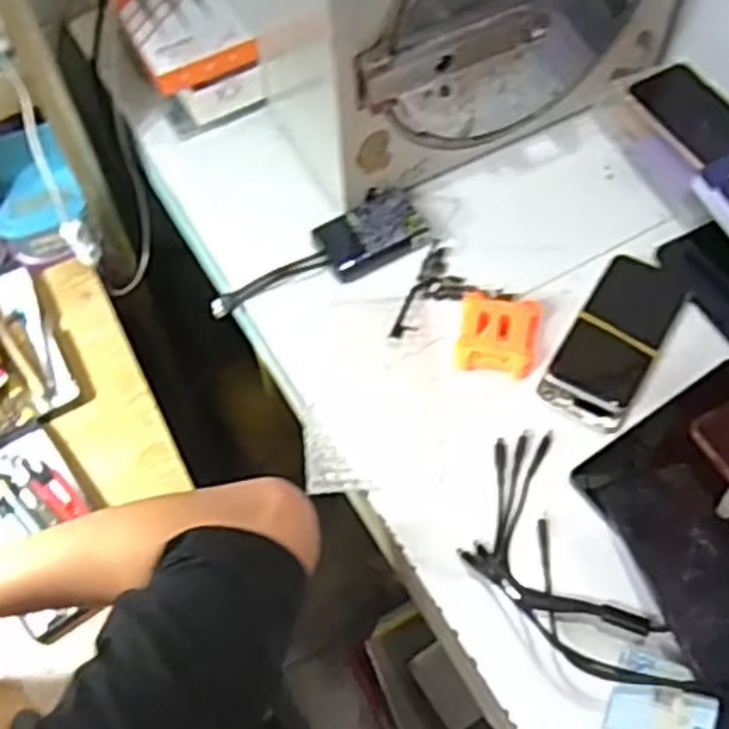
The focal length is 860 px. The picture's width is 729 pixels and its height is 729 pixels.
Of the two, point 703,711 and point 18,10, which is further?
point 18,10

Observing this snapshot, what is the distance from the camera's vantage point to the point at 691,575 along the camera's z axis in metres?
0.615

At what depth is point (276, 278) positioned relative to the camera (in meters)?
0.792

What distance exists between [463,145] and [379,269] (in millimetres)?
140

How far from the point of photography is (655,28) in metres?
0.815

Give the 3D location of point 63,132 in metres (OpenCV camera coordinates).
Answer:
(-0.279, -0.214, 0.806)

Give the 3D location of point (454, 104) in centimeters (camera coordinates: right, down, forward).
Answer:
(7.8, -22.4, 76.6)

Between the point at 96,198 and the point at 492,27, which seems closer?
the point at 492,27

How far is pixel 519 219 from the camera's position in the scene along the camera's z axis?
827mm

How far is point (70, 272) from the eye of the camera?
0.915 m

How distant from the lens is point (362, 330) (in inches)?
29.87

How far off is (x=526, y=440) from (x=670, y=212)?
0.269 metres

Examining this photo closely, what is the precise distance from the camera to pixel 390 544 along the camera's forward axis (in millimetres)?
689

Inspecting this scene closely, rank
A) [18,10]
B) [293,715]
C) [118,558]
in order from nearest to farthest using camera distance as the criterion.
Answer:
[118,558]
[18,10]
[293,715]

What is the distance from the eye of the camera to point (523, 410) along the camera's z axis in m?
0.721

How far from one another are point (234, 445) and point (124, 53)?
627 mm

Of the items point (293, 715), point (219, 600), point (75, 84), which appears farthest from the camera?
point (293, 715)

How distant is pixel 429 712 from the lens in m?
0.994

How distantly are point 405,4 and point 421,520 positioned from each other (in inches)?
15.35

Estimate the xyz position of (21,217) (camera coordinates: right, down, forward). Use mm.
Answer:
(-382, -163, 960)

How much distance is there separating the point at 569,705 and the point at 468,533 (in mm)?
144

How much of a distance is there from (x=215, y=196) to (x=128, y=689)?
1.723 feet

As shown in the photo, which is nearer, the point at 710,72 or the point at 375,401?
the point at 375,401
